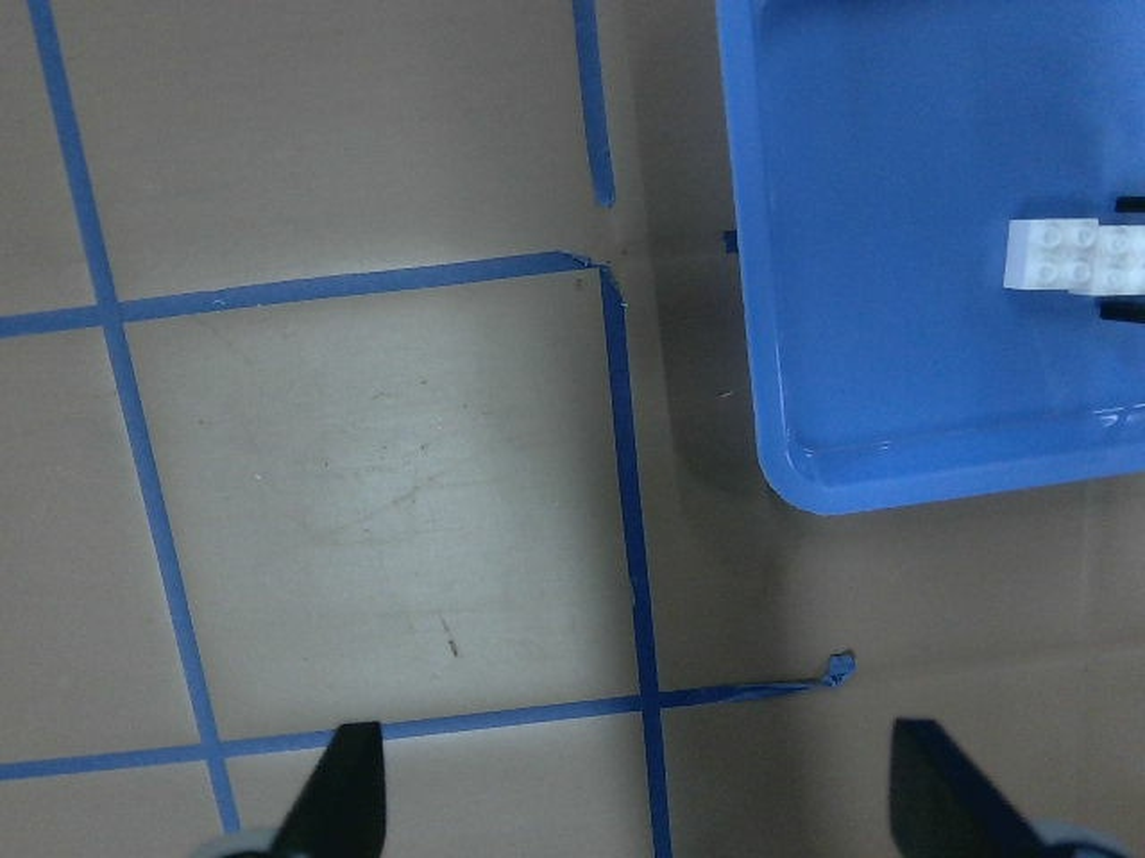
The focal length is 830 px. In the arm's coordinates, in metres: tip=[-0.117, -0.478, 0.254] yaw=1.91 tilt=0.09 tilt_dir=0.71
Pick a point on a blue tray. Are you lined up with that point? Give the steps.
Blue tray: pixel (900, 126)
Going straight down, the gripper lands at: (588, 446)
Offset right in the picture ≈ 0.147 m
Offset up in the picture ≈ 0.151 m
Picture right, in the arm's axes = (cos(yaw), sin(yaw)) = (cos(1.91), sin(1.91)) = (-0.333, 0.943)
Picture up, in the arm's axes = (-sin(yaw), cos(yaw)) = (-0.943, -0.333)
Move = offset right × picture right + offset up × picture up = 0.147 × (-0.333, 0.943) + 0.151 × (-0.943, -0.333) = (-0.191, 0.088) m
Target = tip + move = (-0.117, -0.478) + (-0.191, 0.088) = (-0.308, -0.390) m
Distance to move = √((-0.191)² + 0.088²) = 0.210 m
Lined up (within 0.02 m)? 0.210 ≥ 0.02, so no
